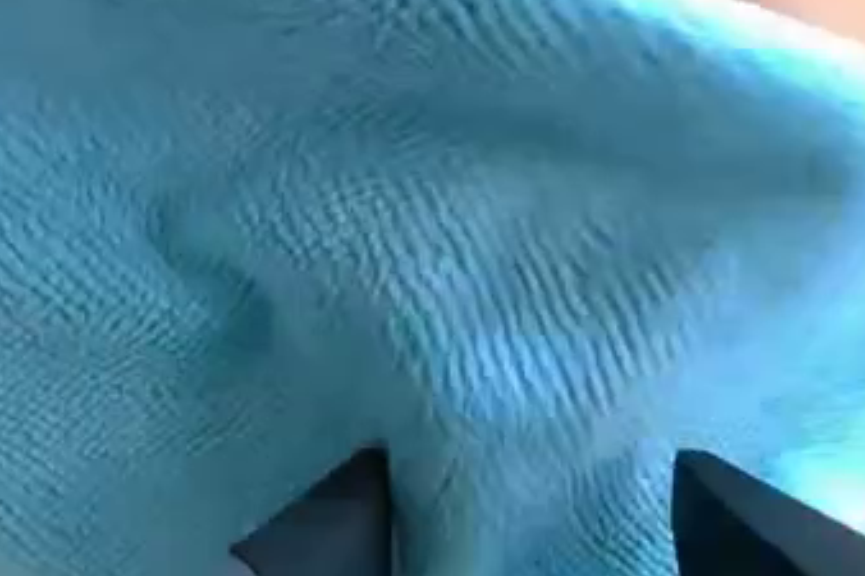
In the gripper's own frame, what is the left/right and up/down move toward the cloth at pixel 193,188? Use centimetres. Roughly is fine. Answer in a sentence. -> To center the cloth at pixel 193,188 on the tool axis, the gripper moves 5 centimetres left and 4 centimetres up.
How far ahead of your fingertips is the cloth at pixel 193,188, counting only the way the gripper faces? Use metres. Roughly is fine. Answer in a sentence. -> The forward offset of the cloth at pixel 193,188 from the gripper's fingertips along the gripper's axis is 0.01 metres.
